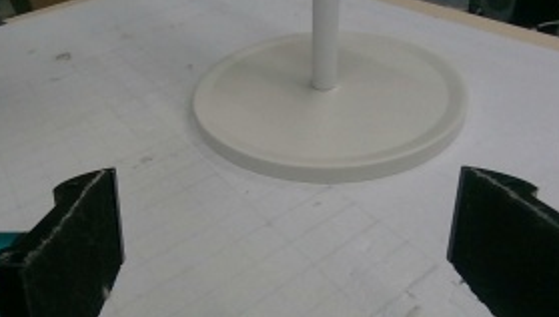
- I need to know which of the surface at 263,27 and the white gridded mat seen at 237,267 is farther from the camera.
- the surface at 263,27
- Compare the surface at 163,139 with the surface at 311,283: which one is closer to the camera?
- the surface at 311,283
- Along the viewing direction, how far away is the surface at 235,107? Round it.
- around 13 inches
- Guess how far the surface at 153,245 is from the lens. Round it.
- around 9 inches
- What's the distance to the surface at 387,195 from the camera position? Round it.
- around 10 inches
